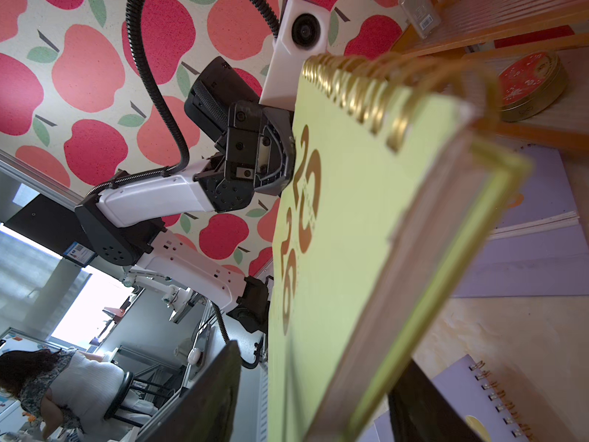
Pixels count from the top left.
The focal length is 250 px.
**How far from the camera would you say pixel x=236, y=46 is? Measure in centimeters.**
60.8 cm.

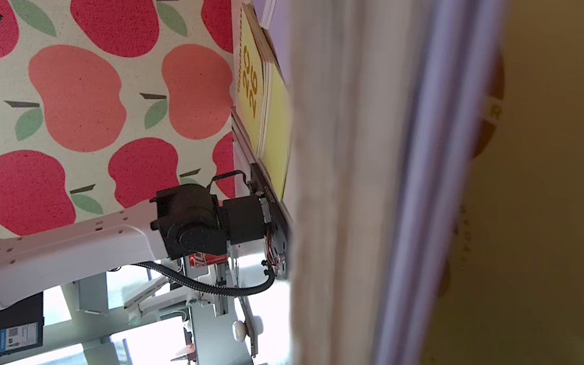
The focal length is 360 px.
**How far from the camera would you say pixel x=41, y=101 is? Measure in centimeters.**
67.9 cm.

